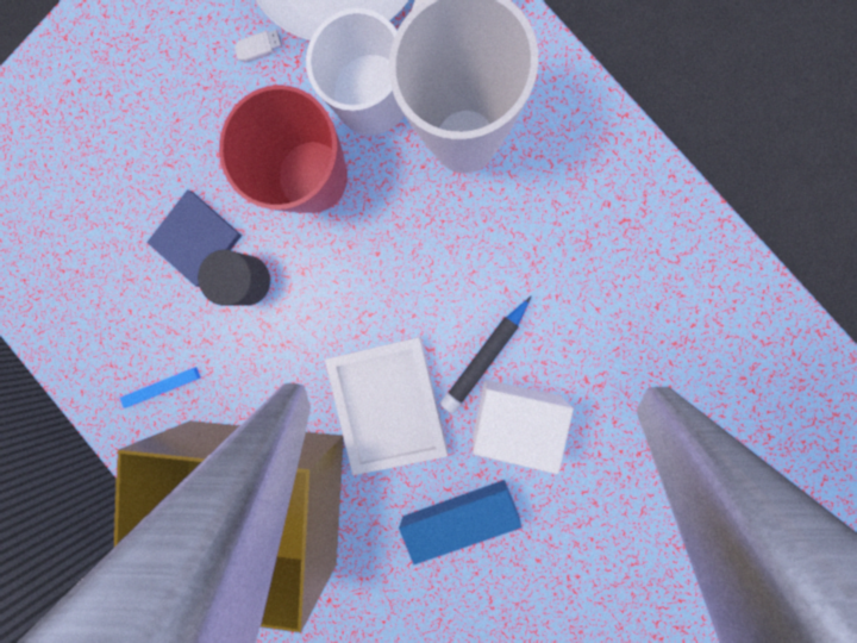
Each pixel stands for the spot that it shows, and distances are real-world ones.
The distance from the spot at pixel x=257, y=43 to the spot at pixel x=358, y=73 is 10 cm.
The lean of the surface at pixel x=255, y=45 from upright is 90°.
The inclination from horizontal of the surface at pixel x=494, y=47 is 83°.
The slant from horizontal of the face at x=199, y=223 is 0°.
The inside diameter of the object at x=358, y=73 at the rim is 7 cm.
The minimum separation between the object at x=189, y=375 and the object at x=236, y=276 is 7 cm.
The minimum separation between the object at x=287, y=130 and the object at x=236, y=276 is 5 cm.
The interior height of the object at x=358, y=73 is 5 cm.
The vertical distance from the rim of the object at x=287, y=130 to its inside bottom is 7 cm.
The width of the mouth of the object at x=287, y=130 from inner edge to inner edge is 8 cm.
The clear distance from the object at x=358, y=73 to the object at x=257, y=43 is 6 cm.
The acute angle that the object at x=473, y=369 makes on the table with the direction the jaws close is 54°.
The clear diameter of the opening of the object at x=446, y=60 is 8 cm.
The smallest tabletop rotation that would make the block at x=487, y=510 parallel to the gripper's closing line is 23°.
